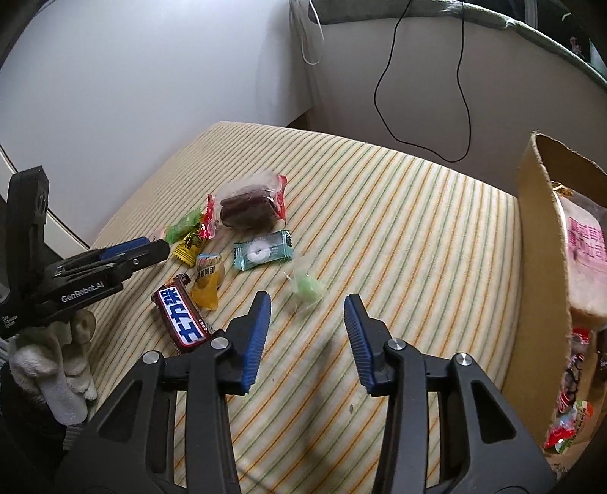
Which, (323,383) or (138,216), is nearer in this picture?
(323,383)

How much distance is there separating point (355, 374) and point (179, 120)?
0.429 m

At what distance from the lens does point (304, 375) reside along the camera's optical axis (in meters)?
0.123

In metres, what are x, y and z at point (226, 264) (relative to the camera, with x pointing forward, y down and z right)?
(0.180, 0.020, -0.063)

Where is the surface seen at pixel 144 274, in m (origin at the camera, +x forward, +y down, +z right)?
(0.190, 0.035, -0.158)

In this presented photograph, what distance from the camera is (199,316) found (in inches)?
5.63

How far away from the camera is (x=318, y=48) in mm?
415

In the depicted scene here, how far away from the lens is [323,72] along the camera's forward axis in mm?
469

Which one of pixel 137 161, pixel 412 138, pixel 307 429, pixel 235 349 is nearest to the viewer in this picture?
pixel 235 349

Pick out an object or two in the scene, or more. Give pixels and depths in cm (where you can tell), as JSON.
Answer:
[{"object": "mint packet", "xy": [262, 251], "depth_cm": 17.4}, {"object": "cardboard box", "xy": [539, 243]}, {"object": "small green candy", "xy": [308, 288], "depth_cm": 15.0}]

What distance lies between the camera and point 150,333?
0.153m

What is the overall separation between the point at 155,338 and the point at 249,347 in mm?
132

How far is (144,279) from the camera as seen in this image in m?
0.187

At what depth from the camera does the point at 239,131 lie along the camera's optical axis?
30.2cm

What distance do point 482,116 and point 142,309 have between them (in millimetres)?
624

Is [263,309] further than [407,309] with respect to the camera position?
No

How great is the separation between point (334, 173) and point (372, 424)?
7.99 inches

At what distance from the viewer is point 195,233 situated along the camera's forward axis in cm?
19.3
